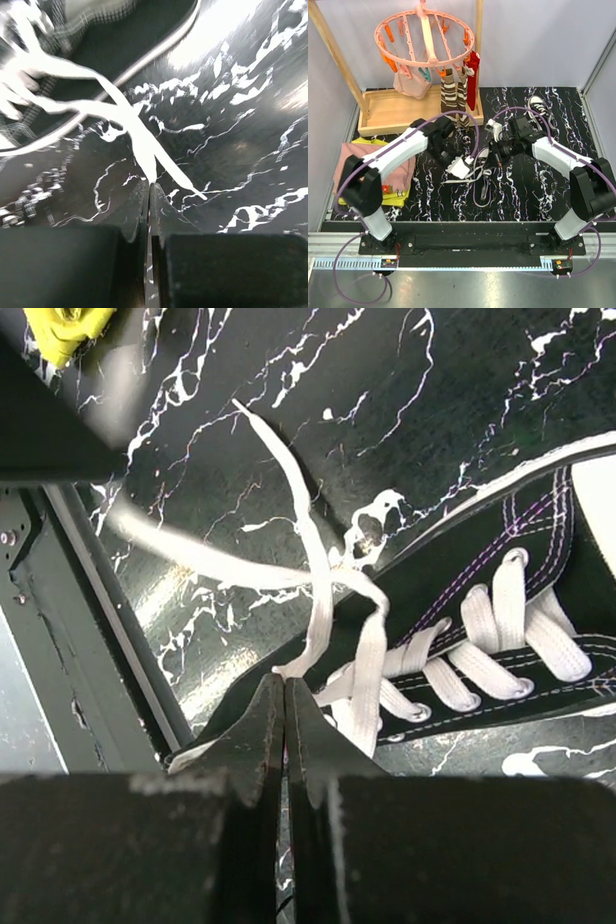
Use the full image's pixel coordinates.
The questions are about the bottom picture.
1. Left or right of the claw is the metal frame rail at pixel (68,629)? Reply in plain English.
My answer: left.
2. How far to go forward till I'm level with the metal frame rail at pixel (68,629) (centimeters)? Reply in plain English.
17.8cm forward.
